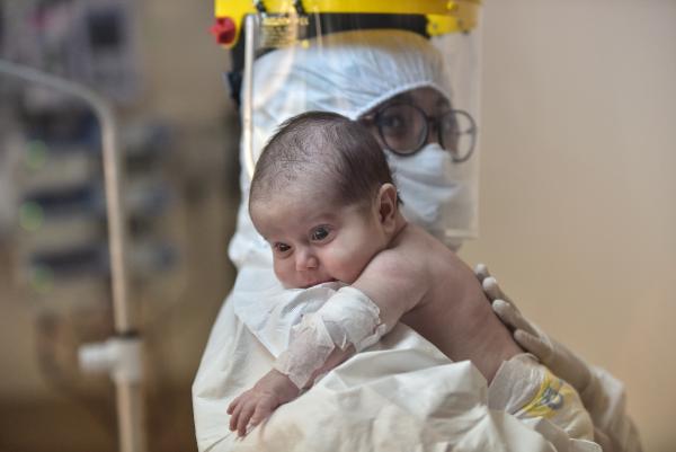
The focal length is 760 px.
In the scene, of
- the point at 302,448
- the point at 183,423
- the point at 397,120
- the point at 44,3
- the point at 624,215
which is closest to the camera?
the point at 302,448

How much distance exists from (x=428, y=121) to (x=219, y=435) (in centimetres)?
44

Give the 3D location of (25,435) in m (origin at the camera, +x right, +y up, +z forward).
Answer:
(-0.75, -0.50, 1.83)

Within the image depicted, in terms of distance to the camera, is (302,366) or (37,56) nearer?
(302,366)

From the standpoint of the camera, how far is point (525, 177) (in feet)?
3.17

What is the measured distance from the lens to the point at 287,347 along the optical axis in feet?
2.07

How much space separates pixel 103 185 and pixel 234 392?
1.15m

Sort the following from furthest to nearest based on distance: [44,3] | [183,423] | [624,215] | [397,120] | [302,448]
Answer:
[44,3], [183,423], [624,215], [397,120], [302,448]

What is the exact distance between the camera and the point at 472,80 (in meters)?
0.98

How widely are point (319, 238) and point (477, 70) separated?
430mm

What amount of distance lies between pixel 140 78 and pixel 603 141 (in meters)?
1.14

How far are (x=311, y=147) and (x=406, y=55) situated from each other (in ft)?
0.92

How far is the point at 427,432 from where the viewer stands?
0.58 m

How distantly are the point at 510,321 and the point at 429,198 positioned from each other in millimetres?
179

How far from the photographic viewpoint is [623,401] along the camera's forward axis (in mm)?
935

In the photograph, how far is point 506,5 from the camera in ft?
3.39

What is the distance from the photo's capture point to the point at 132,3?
178cm

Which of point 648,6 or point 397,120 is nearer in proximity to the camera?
point 397,120

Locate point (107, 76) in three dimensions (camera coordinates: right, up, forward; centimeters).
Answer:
(-54, 35, 179)

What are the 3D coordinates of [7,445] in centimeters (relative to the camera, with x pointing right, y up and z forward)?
(-78, -52, 180)

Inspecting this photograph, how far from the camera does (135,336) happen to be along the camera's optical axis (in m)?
1.23

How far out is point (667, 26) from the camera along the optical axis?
114 cm

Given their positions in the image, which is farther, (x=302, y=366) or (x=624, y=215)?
(x=624, y=215)
